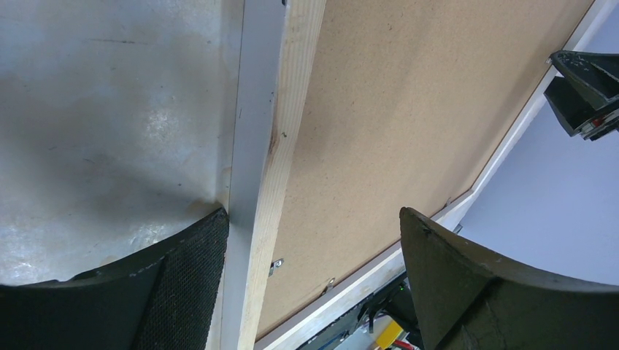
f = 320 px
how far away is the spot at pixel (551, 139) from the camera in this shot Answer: ~62.9 cm
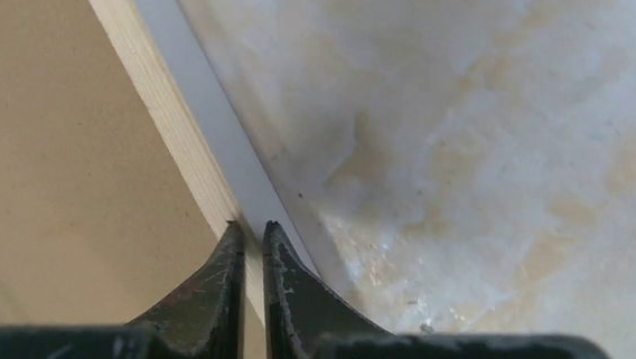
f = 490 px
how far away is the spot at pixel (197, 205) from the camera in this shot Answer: ~16.9 cm
